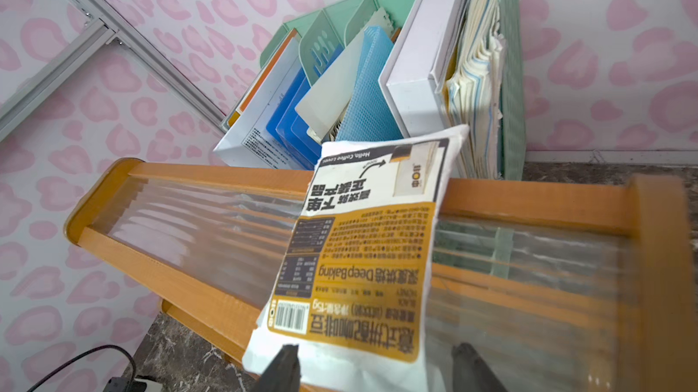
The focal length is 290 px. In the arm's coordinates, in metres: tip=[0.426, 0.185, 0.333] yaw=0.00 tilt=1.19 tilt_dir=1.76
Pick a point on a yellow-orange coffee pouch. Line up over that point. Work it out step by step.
Yellow-orange coffee pouch: pixel (366, 258)
Going straight down, the gripper lands at: (384, 365)
Offset right in the picture ≈ -0.005 m
Offset up in the picture ≈ 0.038 m
Picture right, in the arm's axes = (cos(yaw), sin(yaw)) = (cos(0.00), sin(0.00)) = (1.000, 0.000)
Picture up, in the arm's axes = (-sin(yaw), cos(yaw)) = (0.000, 1.000)
Move = offset right * picture right + offset up * picture up = -0.005 * (1.000, 0.000) + 0.038 * (0.000, 1.000) = (-0.005, 0.038) m
Target = tip + move = (0.426, 0.185) + (-0.005, 0.038) = (0.421, 0.223) m
Distance to move = sqrt((-0.005)^2 + 0.038^2) = 0.038 m
Lined up before the move (within 0.02 m)? 0.038 >= 0.02, so no
